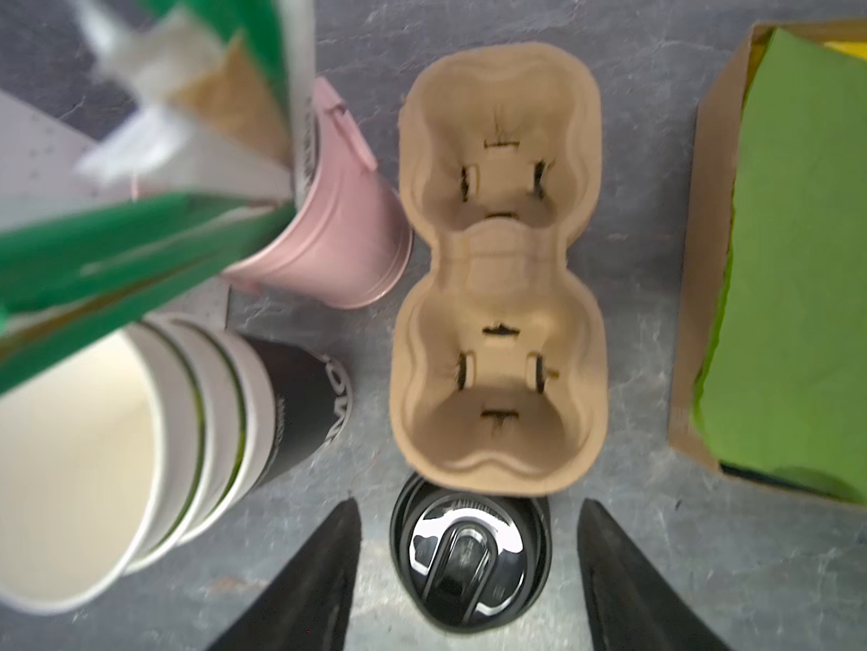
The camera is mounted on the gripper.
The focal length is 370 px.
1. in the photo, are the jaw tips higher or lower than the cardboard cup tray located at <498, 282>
In the photo, the jaw tips appear lower than the cardboard cup tray located at <498, 282>.
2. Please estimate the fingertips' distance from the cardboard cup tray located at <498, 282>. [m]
About 0.114 meters from the cardboard cup tray located at <498, 282>.
